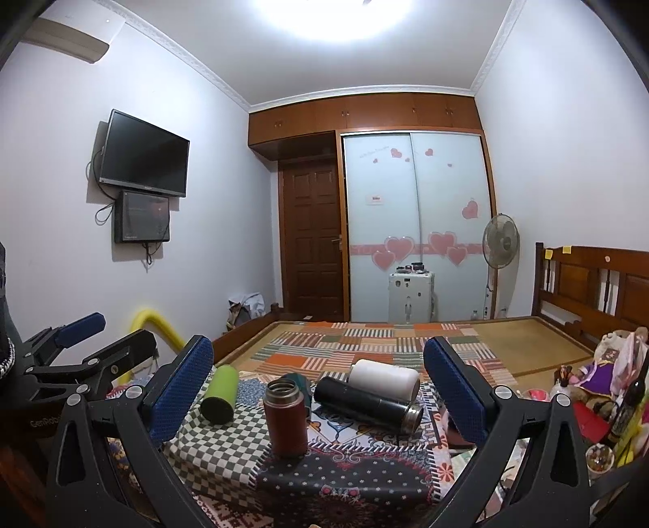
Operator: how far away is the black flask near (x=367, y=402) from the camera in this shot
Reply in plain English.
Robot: That's 38 centimeters.
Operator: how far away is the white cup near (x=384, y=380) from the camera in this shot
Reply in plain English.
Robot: That's 43 centimeters.
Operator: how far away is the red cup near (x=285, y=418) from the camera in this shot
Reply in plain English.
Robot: That's 30 centimeters.
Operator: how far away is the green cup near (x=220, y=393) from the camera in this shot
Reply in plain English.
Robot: That's 41 centimeters.
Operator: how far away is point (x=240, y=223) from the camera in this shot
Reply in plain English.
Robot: That's 243 centimeters.
